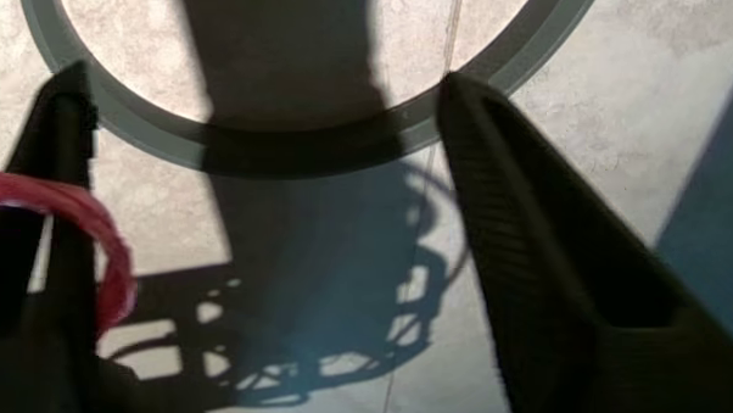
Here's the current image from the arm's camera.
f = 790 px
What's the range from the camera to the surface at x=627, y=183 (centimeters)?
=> 51.6cm
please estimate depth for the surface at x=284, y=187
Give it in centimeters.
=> 44.0cm
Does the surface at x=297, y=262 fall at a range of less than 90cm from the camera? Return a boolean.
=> true
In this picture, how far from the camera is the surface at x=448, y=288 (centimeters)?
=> 55.7cm
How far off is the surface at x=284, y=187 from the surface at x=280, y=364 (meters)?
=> 0.181m
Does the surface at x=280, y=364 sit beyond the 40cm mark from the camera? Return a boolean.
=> true
